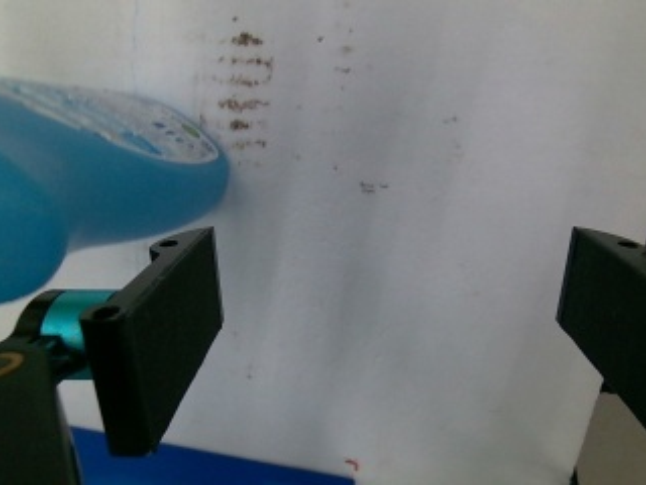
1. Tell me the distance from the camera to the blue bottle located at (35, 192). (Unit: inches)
4.6 inches
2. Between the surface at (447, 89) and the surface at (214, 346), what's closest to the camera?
the surface at (447, 89)
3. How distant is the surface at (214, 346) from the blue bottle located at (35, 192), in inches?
7.5 inches
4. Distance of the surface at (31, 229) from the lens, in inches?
4.6 inches
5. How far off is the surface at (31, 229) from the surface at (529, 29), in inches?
9.2 inches
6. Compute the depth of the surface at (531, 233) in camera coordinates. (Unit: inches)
9.6 inches
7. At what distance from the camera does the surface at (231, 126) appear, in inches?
9.9 inches
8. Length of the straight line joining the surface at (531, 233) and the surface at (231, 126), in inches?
7.2 inches
